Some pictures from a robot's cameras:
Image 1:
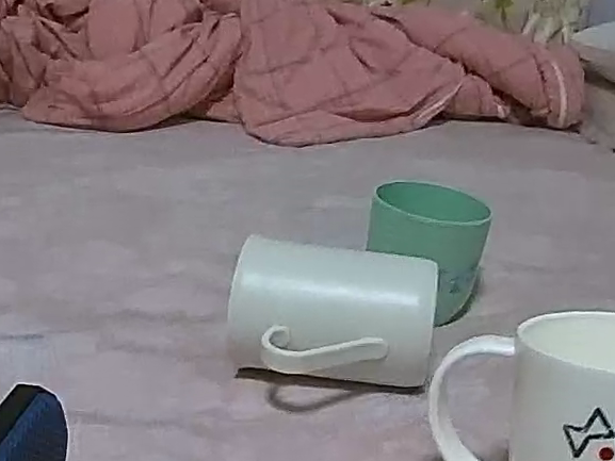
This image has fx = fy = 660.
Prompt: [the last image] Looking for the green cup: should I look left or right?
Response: right

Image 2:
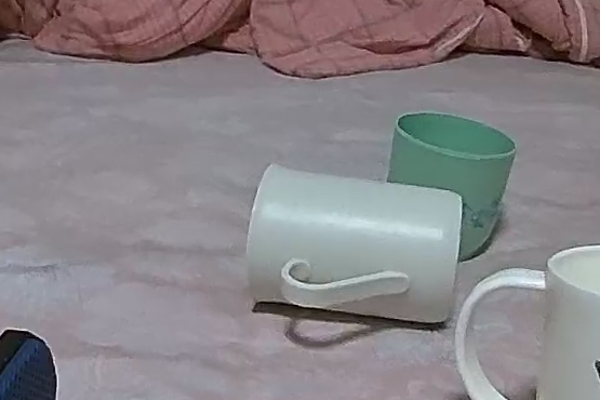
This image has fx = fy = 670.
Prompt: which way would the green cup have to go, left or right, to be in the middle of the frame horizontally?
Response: left

